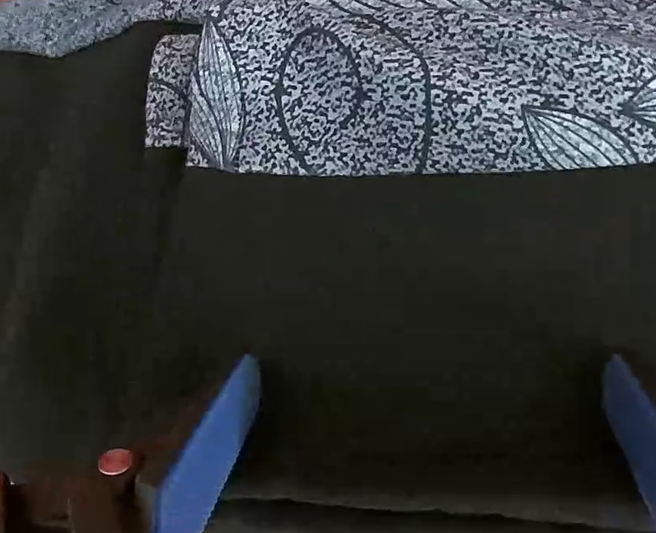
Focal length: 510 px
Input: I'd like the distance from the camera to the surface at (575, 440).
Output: Close to 0.097 metres.
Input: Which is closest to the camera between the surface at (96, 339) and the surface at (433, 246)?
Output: The surface at (433, 246), by the look of it.
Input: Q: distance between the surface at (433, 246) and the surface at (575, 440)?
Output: I'd say 0.056 metres.
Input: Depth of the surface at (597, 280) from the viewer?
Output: The depth is 0.105 metres.
